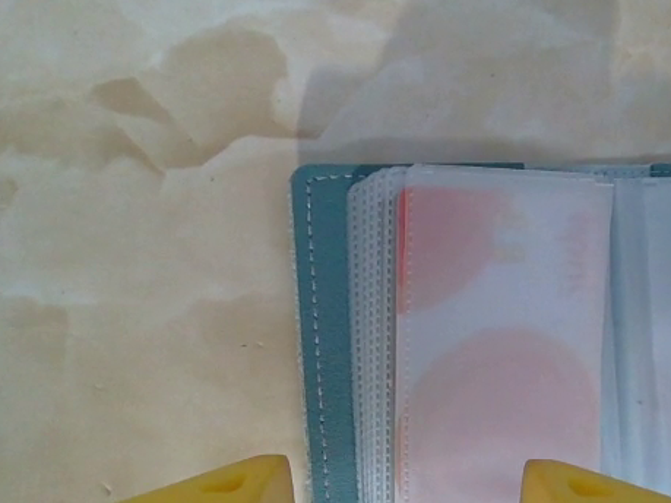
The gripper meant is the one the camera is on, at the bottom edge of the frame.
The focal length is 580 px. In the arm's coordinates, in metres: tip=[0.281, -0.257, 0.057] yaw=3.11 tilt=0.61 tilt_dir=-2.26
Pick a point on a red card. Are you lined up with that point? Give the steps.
Red card: pixel (493, 361)
Going straight down, the gripper lands at: (342, 433)
Offset right in the picture ~ 0.035 m
Offset up in the picture ~ 0.015 m
Picture right, in the arm's axes = (cos(yaw), sin(yaw)) = (cos(3.11), sin(3.11)) = (-1.000, 0.032)
Picture up, in the arm's axes = (-sin(yaw), cos(yaw)) = (-0.032, -1.000)
Move = offset right * picture right + offset up * picture up = 0.035 * (-1.000, 0.032) + 0.015 * (-0.032, -1.000) = (-0.035, -0.014) m
Goal = tip + move = (0.281, -0.257) + (-0.035, -0.014) = (0.246, -0.271) m
Length of the move = sqrt((-0.035)**2 + (-0.014)**2) = 0.038 m
Lined up (within 0.02 m)? 0.038 >= 0.02, so no
